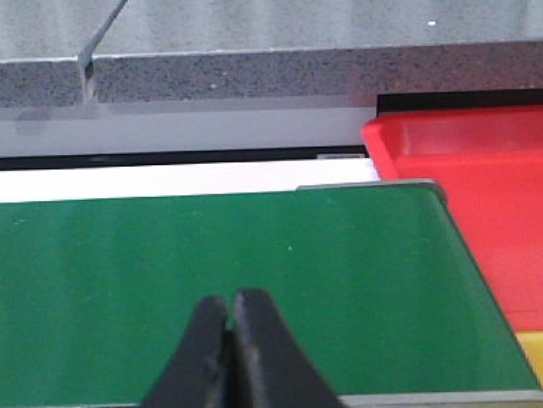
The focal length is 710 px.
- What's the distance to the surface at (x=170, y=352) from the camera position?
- It's about 28.0cm away.
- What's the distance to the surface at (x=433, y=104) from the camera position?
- It's about 55.9cm away.
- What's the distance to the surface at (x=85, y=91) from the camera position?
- It's about 52.5cm away.
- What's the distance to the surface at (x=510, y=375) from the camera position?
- It's about 26.9cm away.
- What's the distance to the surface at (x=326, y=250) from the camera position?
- It's about 33.9cm away.
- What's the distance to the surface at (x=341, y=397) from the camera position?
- It's about 25.8cm away.
